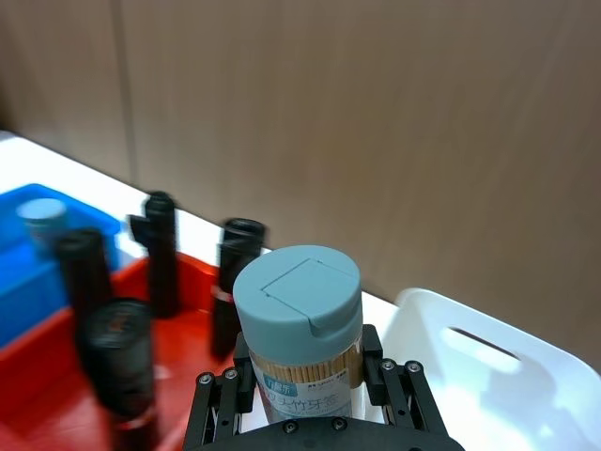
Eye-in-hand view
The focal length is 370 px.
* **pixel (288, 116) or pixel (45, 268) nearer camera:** Pixel (45, 268)
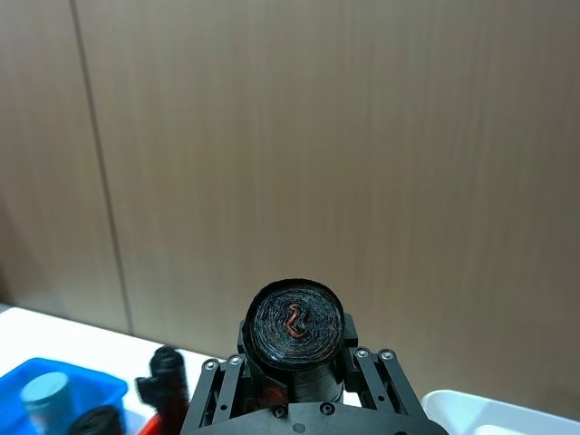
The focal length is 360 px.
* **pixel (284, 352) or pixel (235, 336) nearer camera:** Pixel (284, 352)
